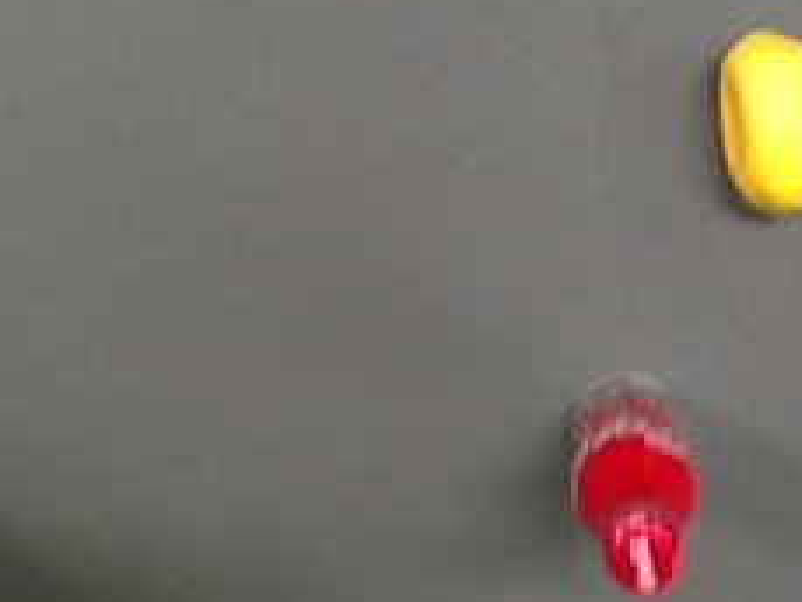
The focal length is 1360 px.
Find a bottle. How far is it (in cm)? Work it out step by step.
Pixel: (632, 488)
Endpoints: (572, 486), (695, 486)
Apparent span = 695 - 572 = 123 px
Real span: about 5.0 cm
Distance = focal length * real span / apparent span = 1360 * 5.0 / 123 = 55.3 cm
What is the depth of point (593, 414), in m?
0.634
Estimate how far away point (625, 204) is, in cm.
65.9
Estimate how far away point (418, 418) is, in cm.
67.9
